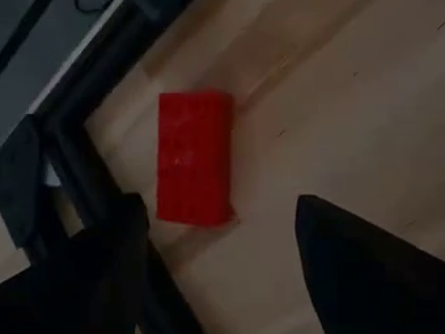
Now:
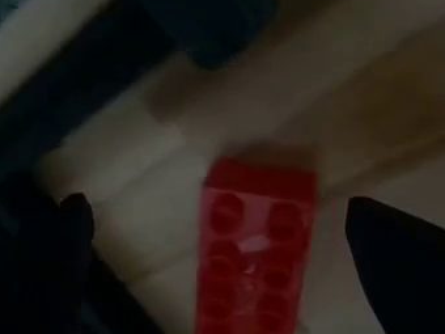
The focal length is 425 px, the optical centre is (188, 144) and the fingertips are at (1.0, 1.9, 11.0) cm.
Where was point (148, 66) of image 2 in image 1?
[146, 48]
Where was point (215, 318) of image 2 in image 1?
[167, 177]
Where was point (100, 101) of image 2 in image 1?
[122, 75]
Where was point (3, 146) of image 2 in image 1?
[68, 92]
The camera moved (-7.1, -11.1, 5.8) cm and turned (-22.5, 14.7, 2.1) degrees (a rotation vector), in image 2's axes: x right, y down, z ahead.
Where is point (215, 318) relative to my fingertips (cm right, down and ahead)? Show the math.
Match in image 1: (167, 177)
Lens distortion: small
With the camera's turn undone = (167, 177) rotated by (22.5, -14.7, -2.1) degrees = (46, 5)
Parallax in y = 5 - 318 = -313 px
Pixels from centre = 5 - 144 = -139 px
Depth = (focal length · move down - pixels from centre · move ahead) / parallax = (425 · (-11.1) - (-139) · 5.8) / (-313) = (-4717.5 - (-806.2)) / (-313) = -3911.3 / (-313) = 12.5 cm
Right of the camera = (x - centre x) · depth / focal length = (215 - 188) · 12.5 / 425 = 0.8 cm
Down from the camera = (y - centre y) · depth / focal length = (318 - 144) · 12.5 / 425 = 5.1 cm
Offset = (right, down, depth) - fingertips = (0.8, 5.1, 12.5) - (1.0, 1.9, 11.0) = (-0.2, 3.2, 1.5) cm
If I closed now, would that point be between the fingertips? no
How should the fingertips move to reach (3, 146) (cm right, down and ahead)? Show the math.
Match in image 1: (68, 92)
Lens distortion: small
With the camera's turn undone = (68, 92) rotated by (22.5, -14.7, -2.1) degrees = (-99, -109)
Parallax in y = -109 - 146 = -255 px
Pixels from centre = -109 - 144 = -253 px
Depth = (focal length · move down - pixels from centre · move ahead) / parallax = (425 · (-11.1) - (-253) · 5.8) / (-255) = (-4717.5 - (-1467.4)) / (-255) = -3250.1 / (-255) = 12.7 cm
Right of the camera = (x - centre x) · depth / focal length = (3 - 188) · 12.7 / 425 = -5.5 cm
Down from the camera = (y - centre y) · depth / focal length = (146 - 144) · 12.7 / 425 = 0.1 cm
Offset = (right, down, depth) - fingertips = (-5.5, 0.1, 12.7) - (1.0, 1.9, 11.0) = (-6.5, -1.8, 1.7) cm
If I closed now, would that point be between the fingertips? no
